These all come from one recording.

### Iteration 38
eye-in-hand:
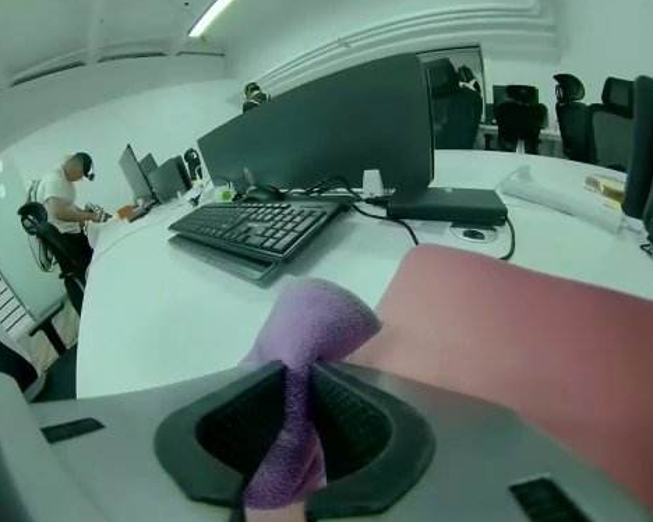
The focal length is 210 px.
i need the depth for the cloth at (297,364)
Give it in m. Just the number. 0.099
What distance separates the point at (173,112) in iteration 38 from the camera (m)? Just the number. 2.654

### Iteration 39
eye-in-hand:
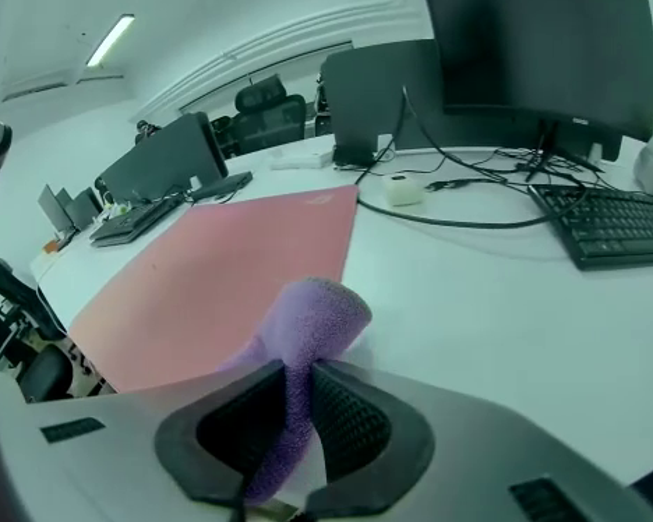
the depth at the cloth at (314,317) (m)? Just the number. 0.111
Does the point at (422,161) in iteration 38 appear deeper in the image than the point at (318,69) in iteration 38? No
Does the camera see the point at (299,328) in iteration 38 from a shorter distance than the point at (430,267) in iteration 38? Yes
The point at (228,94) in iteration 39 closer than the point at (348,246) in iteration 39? No
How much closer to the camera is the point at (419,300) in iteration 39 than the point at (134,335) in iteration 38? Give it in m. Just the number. 0.032
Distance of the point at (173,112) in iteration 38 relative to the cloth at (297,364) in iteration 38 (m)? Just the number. 4.550
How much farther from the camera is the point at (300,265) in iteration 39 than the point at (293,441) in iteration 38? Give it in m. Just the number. 0.136
